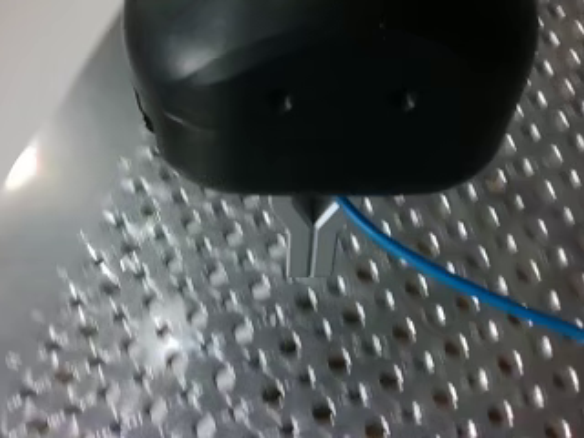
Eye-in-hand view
Query: Where along the depth axis is the spot at (152,165), counting from the camera?
Result: 25.9 cm
Query: How far is the spot at (57,232) from the spot at (564,387)?
Result: 21.6 cm
Query: How far from the camera would you say the spot at (33,125) is?
Result: 27.5 cm
Query: Depth reading at the spot at (325,296)?
Result: 22.6 cm
Query: Which of the spot at (564,387) and the spot at (132,203) is the camera farther from?
Result: the spot at (132,203)
